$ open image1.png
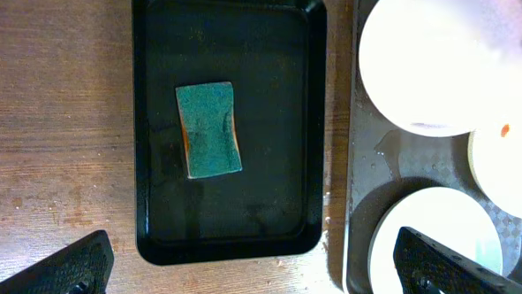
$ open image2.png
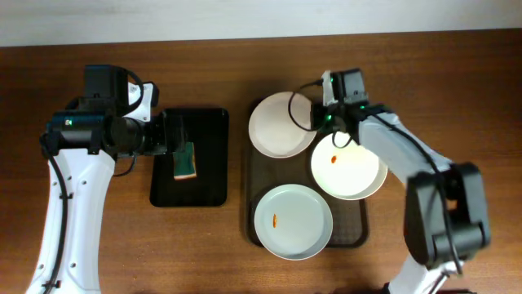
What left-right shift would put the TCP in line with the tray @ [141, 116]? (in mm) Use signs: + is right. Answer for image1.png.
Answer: -117
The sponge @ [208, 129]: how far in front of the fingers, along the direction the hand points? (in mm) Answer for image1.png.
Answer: 193
